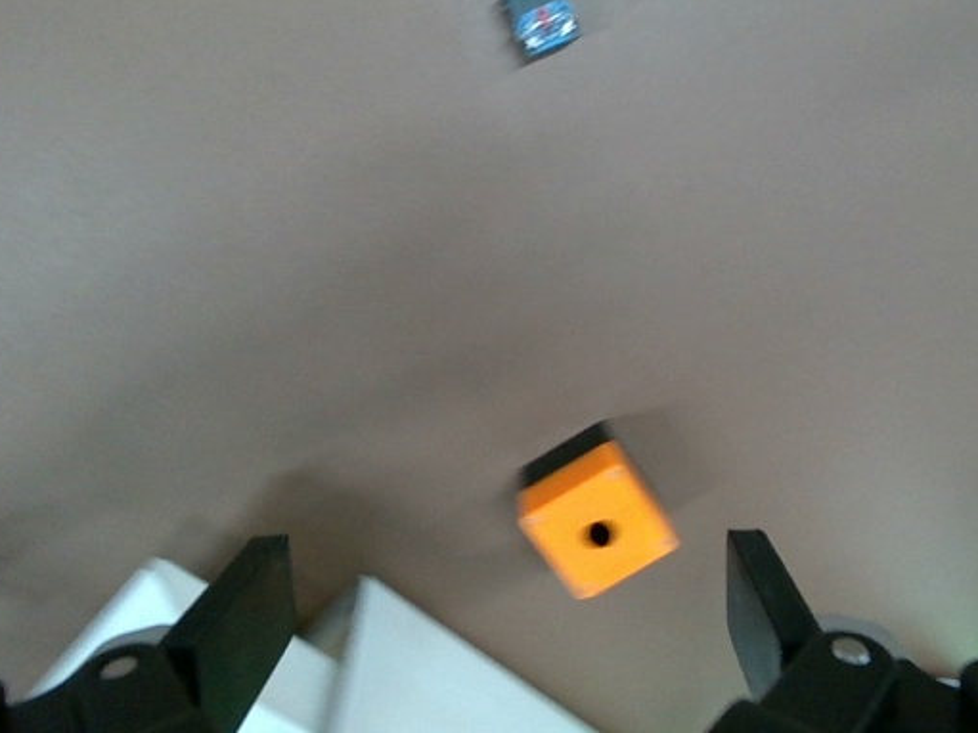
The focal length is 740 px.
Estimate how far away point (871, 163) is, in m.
0.490
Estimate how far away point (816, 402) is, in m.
0.539
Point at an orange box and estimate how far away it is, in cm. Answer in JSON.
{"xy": [588, 513], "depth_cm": 47.8}
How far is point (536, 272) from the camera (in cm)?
49.3
